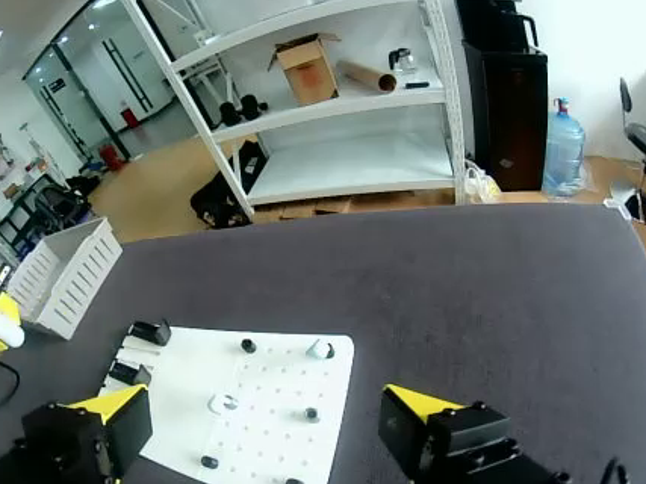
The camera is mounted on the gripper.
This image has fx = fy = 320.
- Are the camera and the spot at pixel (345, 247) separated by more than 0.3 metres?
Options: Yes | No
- Yes
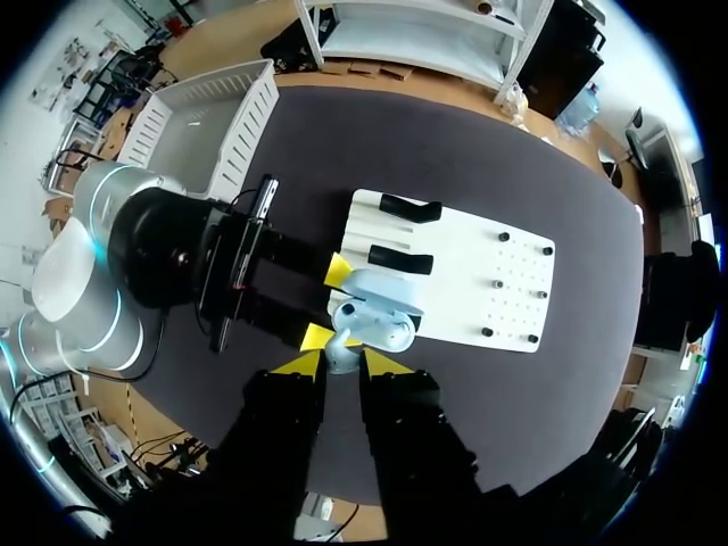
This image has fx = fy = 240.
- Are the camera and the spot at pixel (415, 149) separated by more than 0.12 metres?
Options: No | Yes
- Yes
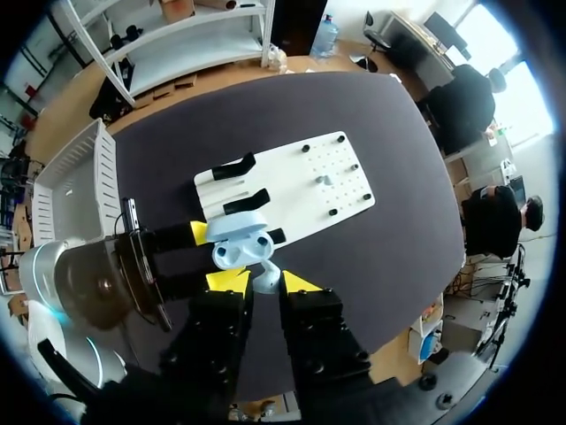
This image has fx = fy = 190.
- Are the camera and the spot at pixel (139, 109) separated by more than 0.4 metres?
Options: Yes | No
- Yes
